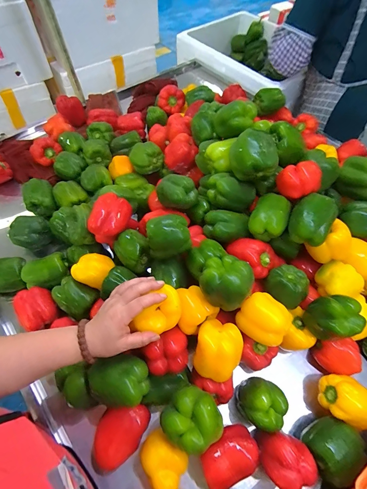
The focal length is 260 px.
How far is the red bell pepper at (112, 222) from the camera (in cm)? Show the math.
Edges: (116, 194), (98, 242)
Actual size ≈ 10.7 cm
Apparent size = √((116 - 98)² + (242 - 194)²) = 51 px
Depth = focal length × actual size / apparent size = 260 × 10.7 / 51 = 54.5 cm
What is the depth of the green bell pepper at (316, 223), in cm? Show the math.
Edges: (324, 195), (299, 243)
Actual size ≈ 10.1 cm
Apparent size = √((324 - 299)² + (243 - 195)²) = 54 px
Depth = focal length × actual size / apparent size = 260 × 10.1 / 54 = 48.6 cm
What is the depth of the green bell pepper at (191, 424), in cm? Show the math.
Edges: (174, 394), (219, 439)
Actual size ≈ 9.9 cm
Apparent size = √((219 - 174)² + (439 - 394)²) = 64 px
Depth = focal length × actual size / apparent size = 260 × 9.9 / 64 = 40.2 cm
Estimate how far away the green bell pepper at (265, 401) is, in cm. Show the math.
Edges: (262, 378), (263, 431)
Actual size ≈ 9.1 cm
Apparent size = √((263 - 262)² + (431 - 378)²) = 53 px
Depth = focal length × actual size / apparent size = 260 × 9.1 / 53 = 44.6 cm
